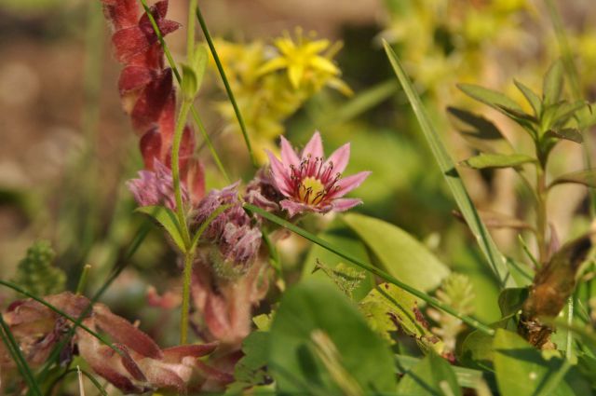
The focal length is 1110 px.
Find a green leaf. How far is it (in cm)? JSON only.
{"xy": [453, 176], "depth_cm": 20.5}
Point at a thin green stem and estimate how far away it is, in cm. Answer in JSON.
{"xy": [371, 268], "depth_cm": 18.5}
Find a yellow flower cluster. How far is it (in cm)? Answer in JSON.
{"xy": [276, 82], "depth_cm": 24.8}
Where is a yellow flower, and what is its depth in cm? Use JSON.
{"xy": [304, 61], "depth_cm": 23.2}
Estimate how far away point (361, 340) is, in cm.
16.7
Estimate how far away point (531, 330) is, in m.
0.19
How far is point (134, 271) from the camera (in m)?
0.30
